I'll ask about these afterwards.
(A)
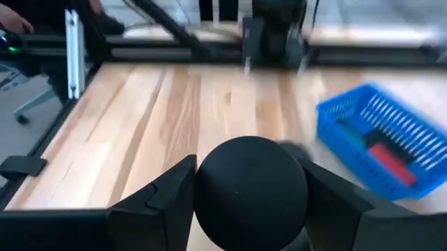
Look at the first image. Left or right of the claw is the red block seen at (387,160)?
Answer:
The answer is right.
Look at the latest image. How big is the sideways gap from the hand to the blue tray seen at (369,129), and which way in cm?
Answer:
Maybe 21.7 centimetres to the right.
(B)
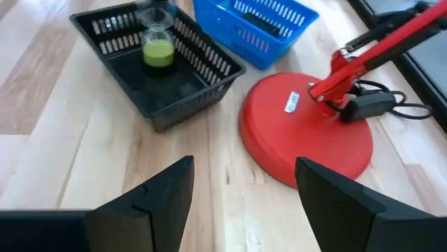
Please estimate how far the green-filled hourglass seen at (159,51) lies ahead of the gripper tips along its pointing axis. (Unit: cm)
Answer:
Around 17.3 centimetres to go.
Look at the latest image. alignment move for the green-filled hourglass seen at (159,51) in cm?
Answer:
Just 8.4 centimetres to the left and 4.6 centimetres up.
